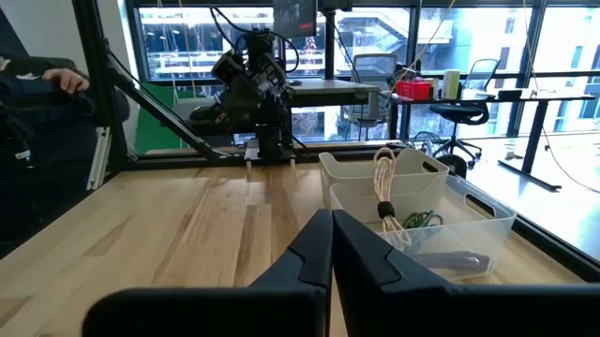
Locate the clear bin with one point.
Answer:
[441,225]

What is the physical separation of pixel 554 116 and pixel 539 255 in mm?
4406

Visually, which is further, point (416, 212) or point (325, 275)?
point (416, 212)

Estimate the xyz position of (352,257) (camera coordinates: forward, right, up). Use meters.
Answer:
(0.075, 0.012, -0.022)

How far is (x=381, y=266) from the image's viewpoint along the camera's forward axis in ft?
0.21

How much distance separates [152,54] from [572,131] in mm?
5269

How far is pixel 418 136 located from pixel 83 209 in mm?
3464

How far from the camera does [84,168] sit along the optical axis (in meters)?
0.73

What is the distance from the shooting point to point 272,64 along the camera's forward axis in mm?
553

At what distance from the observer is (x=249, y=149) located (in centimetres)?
78.8

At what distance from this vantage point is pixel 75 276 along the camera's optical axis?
1.217ft

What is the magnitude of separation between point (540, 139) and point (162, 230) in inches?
138.32

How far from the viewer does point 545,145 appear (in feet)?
11.07

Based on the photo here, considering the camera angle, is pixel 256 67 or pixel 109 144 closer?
pixel 256 67

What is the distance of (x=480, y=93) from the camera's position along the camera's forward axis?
7.998ft

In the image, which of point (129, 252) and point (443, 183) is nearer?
point (129, 252)

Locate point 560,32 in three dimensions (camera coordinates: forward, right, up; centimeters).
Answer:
(374.1, 315.2, 170.7)

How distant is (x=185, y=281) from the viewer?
36.2 cm
